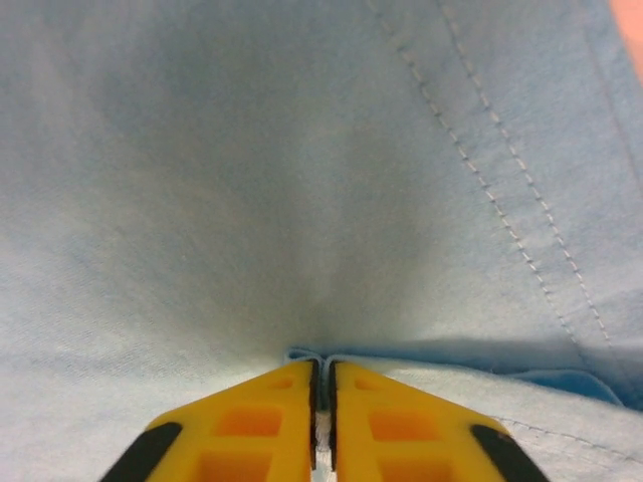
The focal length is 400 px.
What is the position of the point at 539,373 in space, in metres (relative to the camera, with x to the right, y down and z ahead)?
(0.053, 0.032, 0.095)

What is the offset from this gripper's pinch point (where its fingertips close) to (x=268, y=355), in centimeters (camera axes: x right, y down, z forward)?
(-1.4, -0.6, 0.1)

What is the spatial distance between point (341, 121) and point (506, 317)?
60 millimetres

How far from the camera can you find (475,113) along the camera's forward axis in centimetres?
6.4

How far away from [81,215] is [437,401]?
7.4 centimetres

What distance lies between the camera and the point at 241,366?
97mm

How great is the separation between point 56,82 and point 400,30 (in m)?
0.053

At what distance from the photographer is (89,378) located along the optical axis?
9.9 centimetres

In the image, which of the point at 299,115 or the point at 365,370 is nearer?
the point at 299,115

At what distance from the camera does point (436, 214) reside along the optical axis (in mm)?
74

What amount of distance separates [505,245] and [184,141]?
6.3cm

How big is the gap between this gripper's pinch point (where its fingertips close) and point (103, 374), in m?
0.056

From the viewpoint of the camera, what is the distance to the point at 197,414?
66mm

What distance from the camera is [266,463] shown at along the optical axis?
0.055 m

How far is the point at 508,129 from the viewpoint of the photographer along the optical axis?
6.5 centimetres

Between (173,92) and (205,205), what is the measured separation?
0.020 m

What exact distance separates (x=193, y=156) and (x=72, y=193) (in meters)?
0.024

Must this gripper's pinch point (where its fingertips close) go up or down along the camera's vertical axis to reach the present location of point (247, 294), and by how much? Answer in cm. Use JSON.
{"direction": "up", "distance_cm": 2.2}

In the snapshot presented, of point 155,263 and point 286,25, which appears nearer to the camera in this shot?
point 286,25

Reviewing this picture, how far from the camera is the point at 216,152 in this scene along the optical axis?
0.067 metres

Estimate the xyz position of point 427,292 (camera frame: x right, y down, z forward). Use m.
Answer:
(0.023, 0.011, 0.085)

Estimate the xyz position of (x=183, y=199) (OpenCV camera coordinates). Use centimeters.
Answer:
(-2.5, -0.8, 7.2)

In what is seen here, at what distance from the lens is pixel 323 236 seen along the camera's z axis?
7.7 cm

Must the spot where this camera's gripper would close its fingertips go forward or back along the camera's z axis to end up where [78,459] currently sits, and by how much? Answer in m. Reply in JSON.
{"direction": "forward", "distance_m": 0.026}
